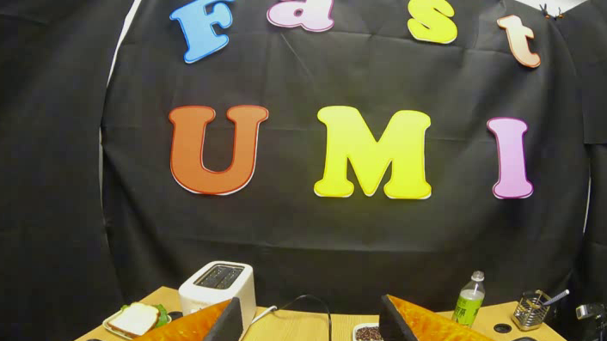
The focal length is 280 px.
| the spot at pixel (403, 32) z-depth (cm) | 78.2 |
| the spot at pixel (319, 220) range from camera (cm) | 76.9 |
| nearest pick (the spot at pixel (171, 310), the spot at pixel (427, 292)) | spot at pixel (171, 310) |
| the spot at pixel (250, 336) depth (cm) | 51.1 |
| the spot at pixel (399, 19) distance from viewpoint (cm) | 78.5 |
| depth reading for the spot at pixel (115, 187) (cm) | 75.5 |
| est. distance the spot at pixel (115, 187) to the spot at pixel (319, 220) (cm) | 67.7 |
